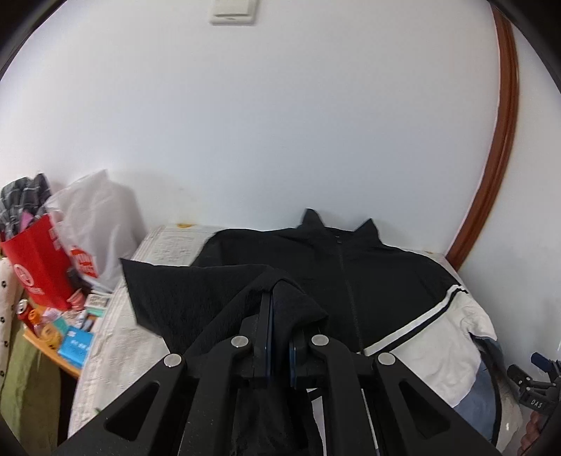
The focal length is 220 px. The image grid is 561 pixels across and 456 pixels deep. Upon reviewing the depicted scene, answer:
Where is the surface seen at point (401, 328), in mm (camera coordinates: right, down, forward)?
(243, 169, 349)

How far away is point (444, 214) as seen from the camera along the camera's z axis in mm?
542

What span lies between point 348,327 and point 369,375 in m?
0.325

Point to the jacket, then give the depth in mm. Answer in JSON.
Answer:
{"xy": [382, 281], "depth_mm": 448}

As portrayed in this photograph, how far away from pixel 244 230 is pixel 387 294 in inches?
13.83

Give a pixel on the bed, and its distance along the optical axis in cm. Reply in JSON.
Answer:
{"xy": [116, 337], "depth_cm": 24.9}

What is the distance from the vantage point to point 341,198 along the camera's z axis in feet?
1.660

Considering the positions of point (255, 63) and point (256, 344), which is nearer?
point (256, 344)

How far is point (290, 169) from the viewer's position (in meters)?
0.464

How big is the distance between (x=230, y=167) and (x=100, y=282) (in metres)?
0.474

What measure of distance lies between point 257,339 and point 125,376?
11.35 inches

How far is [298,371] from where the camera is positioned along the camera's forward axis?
0.213 feet

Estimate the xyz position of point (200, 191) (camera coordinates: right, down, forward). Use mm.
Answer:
(-183, -119, 481)

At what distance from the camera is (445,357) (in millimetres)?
286

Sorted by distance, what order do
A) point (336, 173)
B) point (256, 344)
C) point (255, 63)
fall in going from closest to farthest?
point (256, 344) < point (255, 63) < point (336, 173)

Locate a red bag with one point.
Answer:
(35, 260)

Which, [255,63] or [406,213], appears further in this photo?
[406,213]

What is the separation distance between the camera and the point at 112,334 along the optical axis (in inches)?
9.89

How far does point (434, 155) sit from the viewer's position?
43.8 centimetres

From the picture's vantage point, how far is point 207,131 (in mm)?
404
